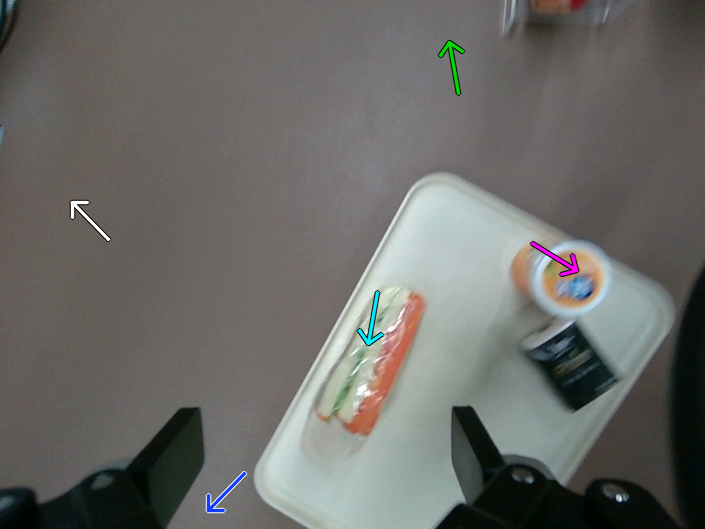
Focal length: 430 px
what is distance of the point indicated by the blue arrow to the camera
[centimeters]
45.7
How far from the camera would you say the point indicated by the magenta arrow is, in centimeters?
31.1
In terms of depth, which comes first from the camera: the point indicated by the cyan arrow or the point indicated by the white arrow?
point indicated by the cyan arrow
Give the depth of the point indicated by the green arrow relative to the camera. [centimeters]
38.9
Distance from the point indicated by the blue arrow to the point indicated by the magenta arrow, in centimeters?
44.1
